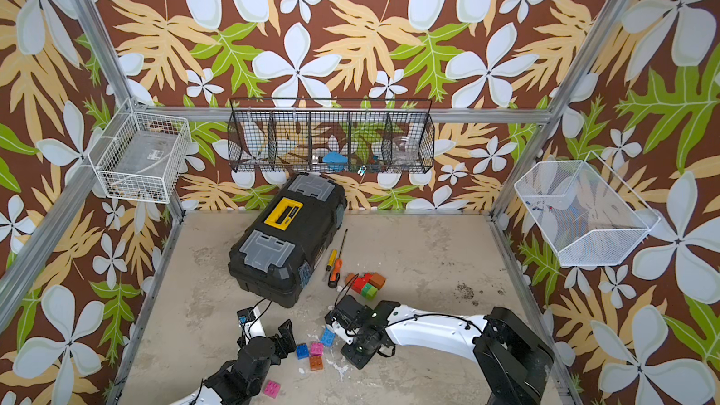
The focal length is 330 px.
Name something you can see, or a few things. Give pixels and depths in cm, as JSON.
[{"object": "orange handled screwdriver", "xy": [336, 268], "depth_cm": 106.0}, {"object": "yellow handled screwdriver", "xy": [333, 256], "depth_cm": 109.2}]
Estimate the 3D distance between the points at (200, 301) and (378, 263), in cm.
57.1
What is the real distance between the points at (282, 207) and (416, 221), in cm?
50.9
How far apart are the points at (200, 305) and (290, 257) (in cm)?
33.3
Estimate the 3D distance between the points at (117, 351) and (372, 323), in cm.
71.5
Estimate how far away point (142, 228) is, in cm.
103.6
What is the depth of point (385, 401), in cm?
83.1
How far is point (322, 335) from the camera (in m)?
0.924
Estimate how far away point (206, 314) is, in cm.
97.3
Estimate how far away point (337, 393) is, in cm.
83.7
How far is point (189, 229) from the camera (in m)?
1.196
